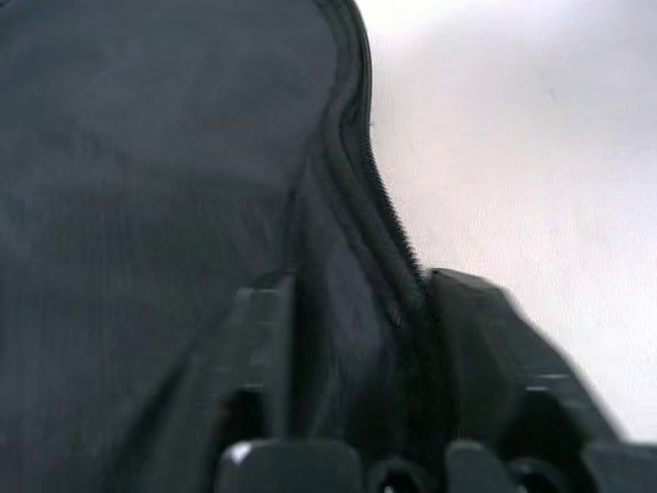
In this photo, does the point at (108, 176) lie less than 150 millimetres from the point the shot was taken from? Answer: yes
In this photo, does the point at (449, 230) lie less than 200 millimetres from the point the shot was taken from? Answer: yes
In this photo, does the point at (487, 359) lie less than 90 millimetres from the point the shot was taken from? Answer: yes
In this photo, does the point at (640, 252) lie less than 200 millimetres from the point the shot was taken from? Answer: yes
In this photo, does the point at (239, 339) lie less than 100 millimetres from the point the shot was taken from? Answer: yes
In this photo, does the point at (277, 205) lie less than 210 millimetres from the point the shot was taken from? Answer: yes
